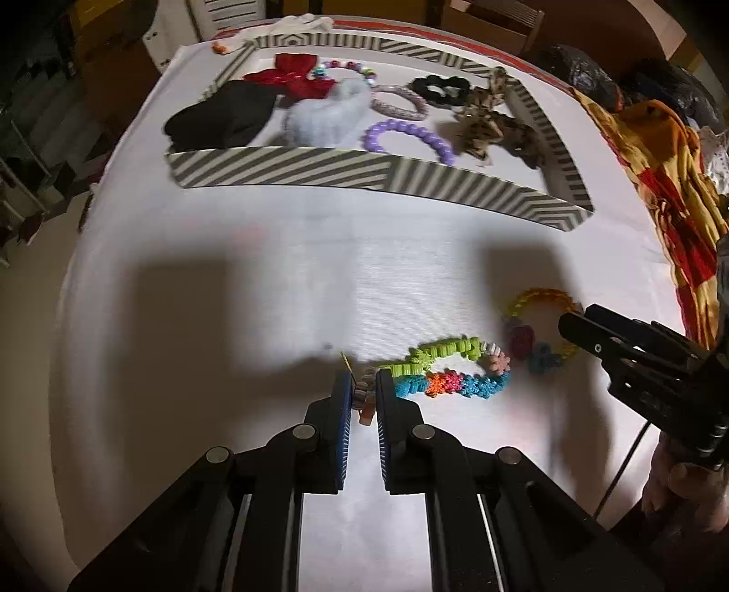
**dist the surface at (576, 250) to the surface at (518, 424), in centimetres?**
16.7

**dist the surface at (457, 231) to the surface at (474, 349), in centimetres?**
8.0

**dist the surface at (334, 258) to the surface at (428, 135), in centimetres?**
13.7

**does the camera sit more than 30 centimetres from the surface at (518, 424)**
no

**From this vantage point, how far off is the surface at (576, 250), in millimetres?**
200

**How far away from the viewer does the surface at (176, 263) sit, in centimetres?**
14.7

